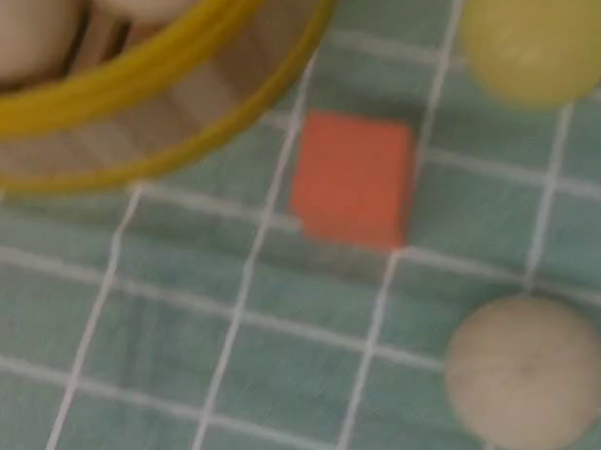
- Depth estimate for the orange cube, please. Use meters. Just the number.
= 0.290
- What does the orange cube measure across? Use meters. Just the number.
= 0.038
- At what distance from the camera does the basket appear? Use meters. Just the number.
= 0.275
